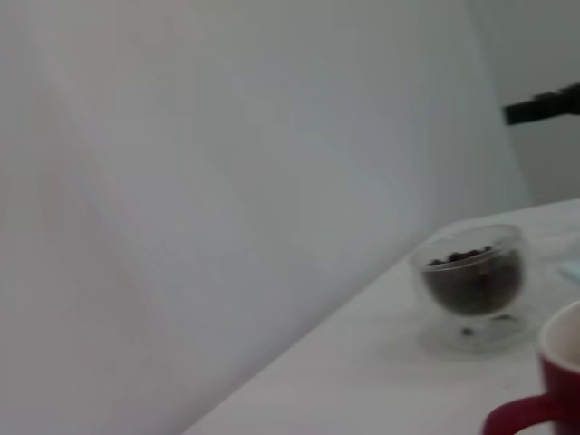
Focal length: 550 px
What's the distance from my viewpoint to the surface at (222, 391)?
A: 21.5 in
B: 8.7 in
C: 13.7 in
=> A
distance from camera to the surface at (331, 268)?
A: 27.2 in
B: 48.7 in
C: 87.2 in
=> A
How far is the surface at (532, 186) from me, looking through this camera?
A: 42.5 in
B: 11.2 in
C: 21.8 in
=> A
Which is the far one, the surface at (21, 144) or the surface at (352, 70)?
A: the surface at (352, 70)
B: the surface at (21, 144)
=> A
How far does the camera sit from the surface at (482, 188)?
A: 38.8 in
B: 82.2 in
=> A
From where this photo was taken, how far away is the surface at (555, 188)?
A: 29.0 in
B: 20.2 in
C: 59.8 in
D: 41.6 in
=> D
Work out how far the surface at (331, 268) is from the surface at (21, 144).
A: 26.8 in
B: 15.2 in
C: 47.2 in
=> B
